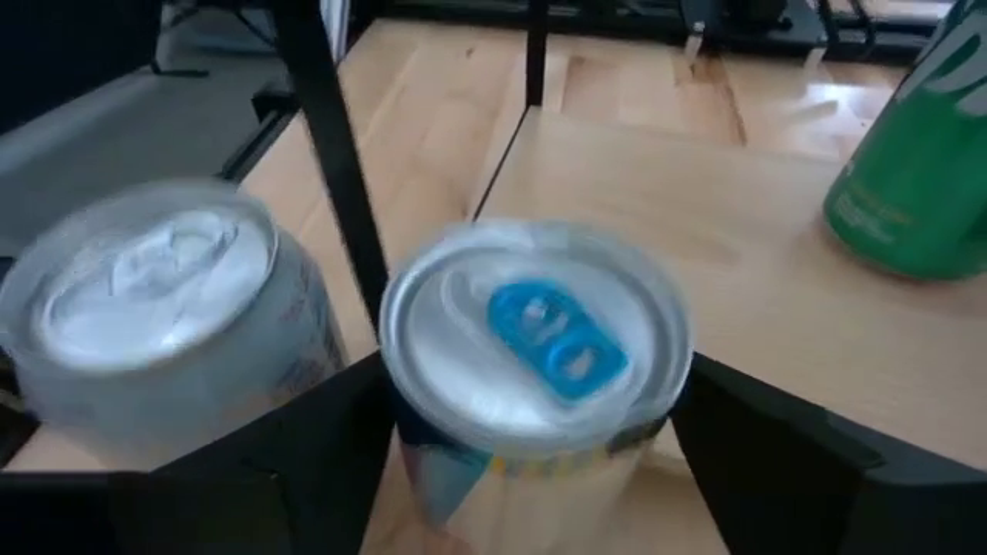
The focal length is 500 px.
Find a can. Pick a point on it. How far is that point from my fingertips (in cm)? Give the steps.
Where the fingertips would meet: pixel (538, 366), depth: about 10.9 cm
Can: pixel (535, 330), depth: about 8.4 cm
Ahead = object depth - fingertip depth = 8.4 - 10.9 = -2.5 cm
Right of the fingertips: about -0.3 cm
Down from the fingertips: about -1.0 cm
Total distance = sqrt(ahead^2 + right^2 + down^2) = sqrt((-2.5)^2 + (-0.3)^2 + (-1.0)^2) = 2.7 cm
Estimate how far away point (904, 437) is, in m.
0.166
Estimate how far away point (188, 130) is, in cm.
175.1
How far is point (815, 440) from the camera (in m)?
0.064
